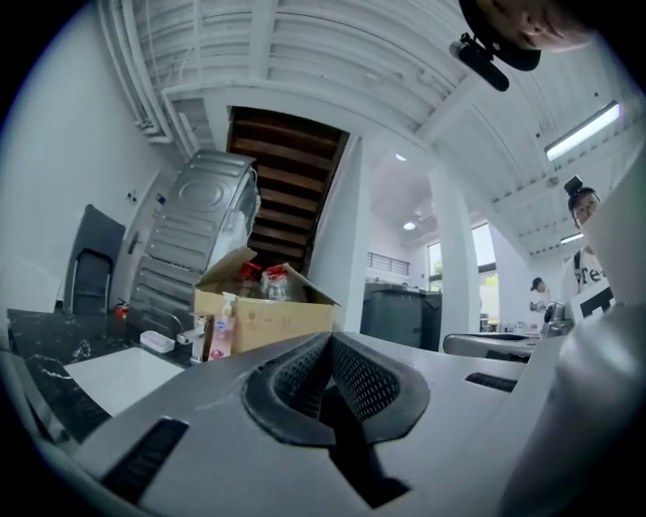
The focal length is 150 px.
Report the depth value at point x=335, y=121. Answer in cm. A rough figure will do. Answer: 113 cm
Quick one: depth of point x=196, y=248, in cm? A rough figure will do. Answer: 69 cm
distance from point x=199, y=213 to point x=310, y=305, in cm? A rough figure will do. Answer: 85 cm
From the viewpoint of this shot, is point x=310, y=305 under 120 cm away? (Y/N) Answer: Y
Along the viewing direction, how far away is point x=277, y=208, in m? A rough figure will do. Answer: 1.97 m
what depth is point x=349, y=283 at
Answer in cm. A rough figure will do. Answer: 87 cm
